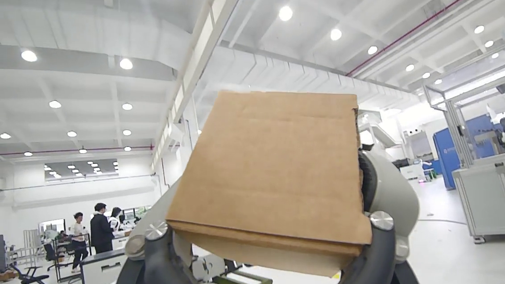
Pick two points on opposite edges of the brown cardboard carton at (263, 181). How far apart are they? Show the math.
Physical size ~ 7.6 cm
Edge pixels: (180, 179), (360, 185)
Size in the image = sqrt((360 - 180)**2 + (185 - 179)**2) = 180 px
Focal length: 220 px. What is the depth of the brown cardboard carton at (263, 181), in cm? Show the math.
Depth = focal length * physical size / size in the image = 220 * 7.6 / 180 = 9.3 cm
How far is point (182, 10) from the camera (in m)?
4.508
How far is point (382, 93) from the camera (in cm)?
785.0
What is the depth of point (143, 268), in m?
0.081
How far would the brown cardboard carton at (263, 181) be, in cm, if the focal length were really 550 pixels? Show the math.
Depth = focal length * physical size / size in the image = 550 * 7.6 / 180 = 23.2 cm
